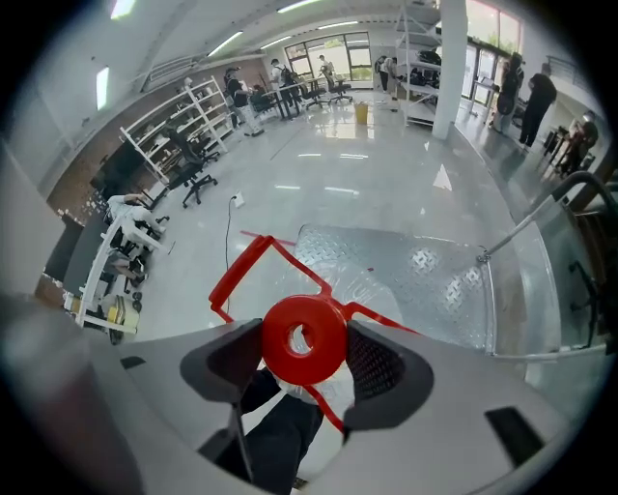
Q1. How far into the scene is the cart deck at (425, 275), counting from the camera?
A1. 53.5 centimeters

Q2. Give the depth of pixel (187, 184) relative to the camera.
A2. 163.0 centimeters

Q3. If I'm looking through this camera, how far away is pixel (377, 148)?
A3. 138.2 centimeters

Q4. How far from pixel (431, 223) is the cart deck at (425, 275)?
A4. 54.5 centimeters

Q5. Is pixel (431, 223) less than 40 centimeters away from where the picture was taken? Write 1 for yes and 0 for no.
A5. 0

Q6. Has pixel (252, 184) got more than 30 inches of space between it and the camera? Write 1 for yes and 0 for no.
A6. 1

